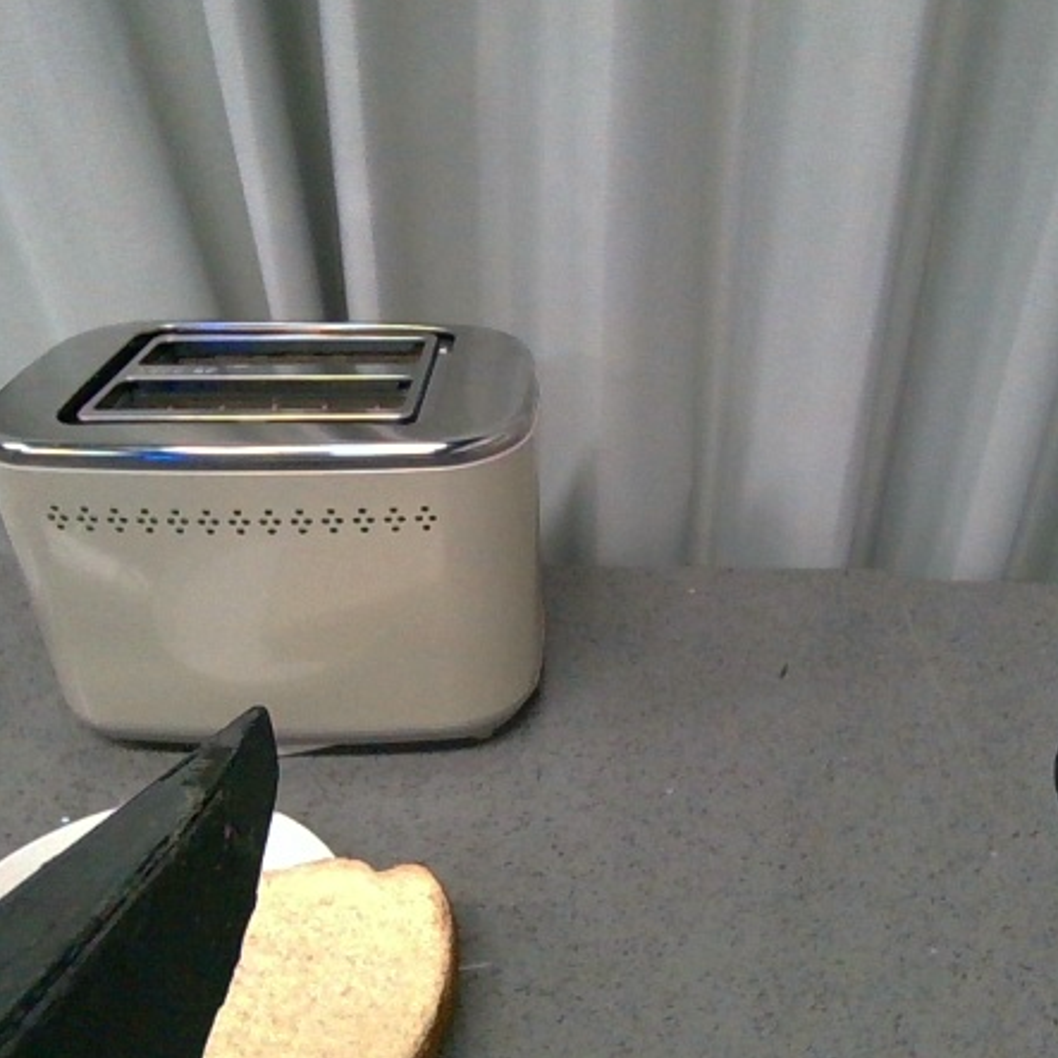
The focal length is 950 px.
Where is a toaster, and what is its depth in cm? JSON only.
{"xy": [278, 519], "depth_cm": 40.9}
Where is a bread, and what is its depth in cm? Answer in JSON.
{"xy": [342, 987], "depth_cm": 34.4}
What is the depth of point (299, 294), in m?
0.566
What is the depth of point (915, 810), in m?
0.458
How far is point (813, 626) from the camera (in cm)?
58.7
